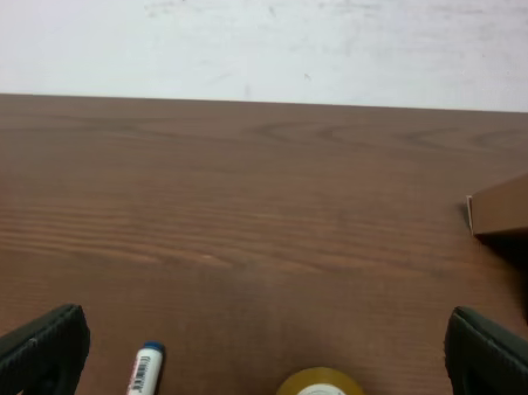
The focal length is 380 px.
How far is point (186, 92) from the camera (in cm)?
57.4
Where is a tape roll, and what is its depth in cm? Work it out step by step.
Location: (321, 385)
Edge pixels: (281, 385), (357, 385)
Apparent size = 357 - 281 = 76 px
True size: about 4.3 cm
Depth = focal length * true size / apparent size = 380 * 4.3 / 76 = 21.5 cm
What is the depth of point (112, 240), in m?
0.339
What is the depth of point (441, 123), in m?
0.525
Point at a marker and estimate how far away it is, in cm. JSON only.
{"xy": [149, 358], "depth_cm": 23.0}
